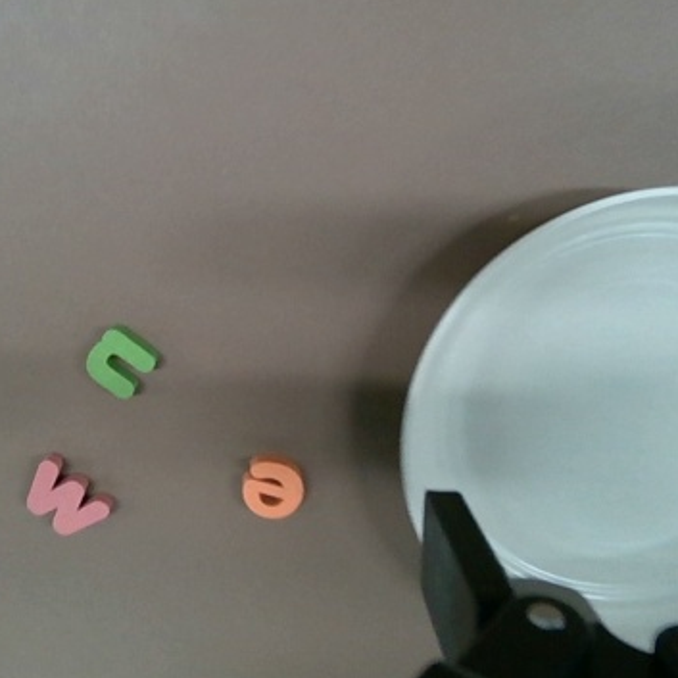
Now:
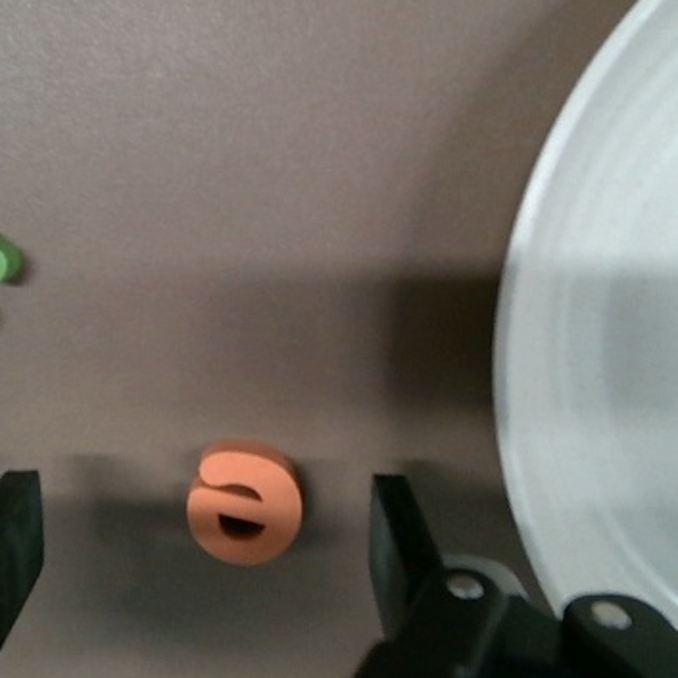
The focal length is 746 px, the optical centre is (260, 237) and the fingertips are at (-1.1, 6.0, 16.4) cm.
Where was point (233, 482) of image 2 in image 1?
[268, 477]
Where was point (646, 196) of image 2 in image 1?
[485, 351]
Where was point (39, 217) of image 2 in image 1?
[170, 337]
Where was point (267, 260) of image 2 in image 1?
[290, 368]
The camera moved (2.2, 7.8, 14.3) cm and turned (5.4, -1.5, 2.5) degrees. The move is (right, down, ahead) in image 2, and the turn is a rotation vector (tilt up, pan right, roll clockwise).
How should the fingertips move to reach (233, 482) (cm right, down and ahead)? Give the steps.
In image 1: (268, 477)
Lens distortion: small
Without the rotation = (268, 477) rotated by (-5.4, 1.5, -2.5) degrees = (301, 556)
Parallax in y = 556 - 482 = 74 px
Pixels from centre = 556 - 237 = 319 px
Depth = (focal length × move down - pixels from centre × move ahead) / parallax = (746 × 7.8 - 319 × 14.3) / 74 = (5818.8 - 4561.7) / 74 = 1257.1 / 74 = 17.0 cm
Right of the camera = (x - centre x) × depth / focal length = (233 - 260) × 17.0 / 746 = -0.6 cm
Down from the camera = (y - centre y) × depth / focal length = (482 - 237) × 17.0 / 746 = 5.6 cm
Offset = (right, down, depth) - fingertips = (-0.6, 5.6, 17.0) - (-1.1, 6.0, 16.4) = (0.5, -0.4, 0.6) cm
Between the fingers? maybe
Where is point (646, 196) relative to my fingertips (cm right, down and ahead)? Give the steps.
In image 1: (485, 351)
Lens distortion: small
Without the rotation = (485, 351) rotated by (-5.4, 1.5, -2.5) degrees = (517, 415)
Parallax in y = 415 - 196 = 219 px
Pixels from centre = 415 - 237 = 178 px
Depth = (focal length × move down - pixels from centre × move ahead) / parallax = (746 × 7.8 - 178 × 14.3) / 219 = (5818.8 - 2545.4) / 219 = 3273.4 / 219 = 14.9 cm
Right of the camera = (x - centre x) × depth / focal length = (646 - 260) × 14.9 / 746 = 7.7 cm
Down from the camera = (y - centre y) × depth / focal length = (196 - 237) × 14.9 / 746 = -0.8 cm
Offset = (right, down, depth) - fingertips = (7.7, -0.8, 14.9) - (-1.1, 6.0, 16.4) = (8.8, -6.8, -1.5) cm
Between the fingers? no
